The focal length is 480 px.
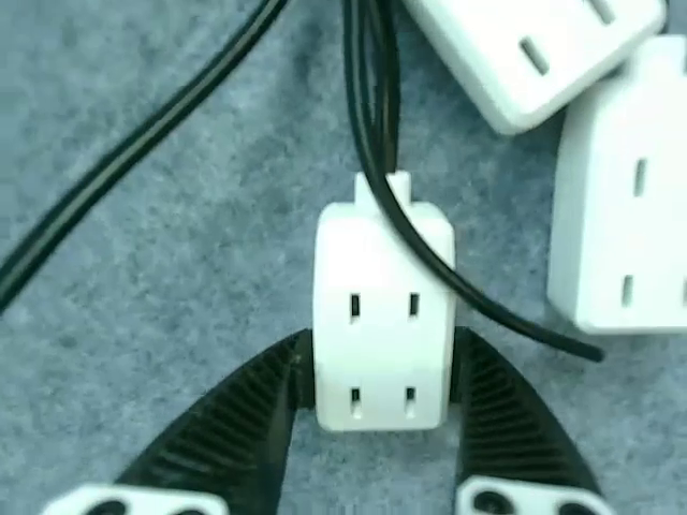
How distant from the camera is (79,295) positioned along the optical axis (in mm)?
129

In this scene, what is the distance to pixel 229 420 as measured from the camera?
0.308ft

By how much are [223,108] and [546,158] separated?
0.08m

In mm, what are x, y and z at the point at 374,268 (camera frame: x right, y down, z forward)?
(3, 2, 107)

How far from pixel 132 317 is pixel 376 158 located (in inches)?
3.10

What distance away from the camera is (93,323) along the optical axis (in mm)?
131

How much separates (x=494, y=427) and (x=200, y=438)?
54 millimetres

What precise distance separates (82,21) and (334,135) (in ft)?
0.21

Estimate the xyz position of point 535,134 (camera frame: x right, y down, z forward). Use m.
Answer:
(0.041, -0.029, 0.114)

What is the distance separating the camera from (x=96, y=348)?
133 mm

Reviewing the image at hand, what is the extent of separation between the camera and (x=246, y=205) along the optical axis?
0.394ft

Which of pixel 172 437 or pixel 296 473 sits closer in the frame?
pixel 172 437

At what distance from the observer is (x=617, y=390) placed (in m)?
0.13

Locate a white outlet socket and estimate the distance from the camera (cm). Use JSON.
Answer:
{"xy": [382, 279], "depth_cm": 10.7}

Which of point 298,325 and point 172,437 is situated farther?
point 298,325

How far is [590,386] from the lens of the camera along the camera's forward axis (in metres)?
0.13

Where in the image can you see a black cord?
[428,264]

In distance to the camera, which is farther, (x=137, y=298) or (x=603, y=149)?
(x=137, y=298)

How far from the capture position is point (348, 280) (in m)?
0.11
